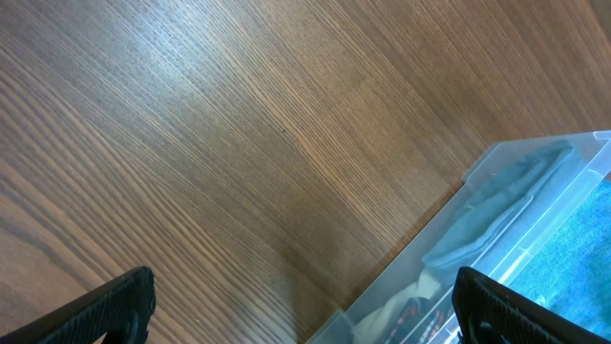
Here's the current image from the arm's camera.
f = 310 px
the white garment at [376, 323] left-right offset:
right: 7.2 cm
TCP to the white garment at [376, 323] along tool axis:
14.6 cm
up-down alignment to the white garment at [376, 323], tool frame:
down: 20.7 cm
